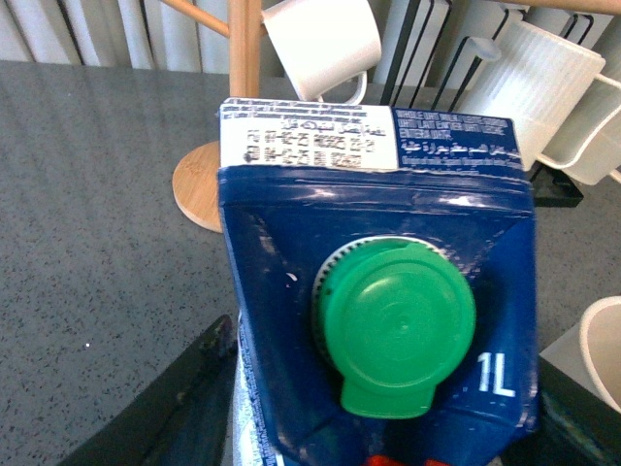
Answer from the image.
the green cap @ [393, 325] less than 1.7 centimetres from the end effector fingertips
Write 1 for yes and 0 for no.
0
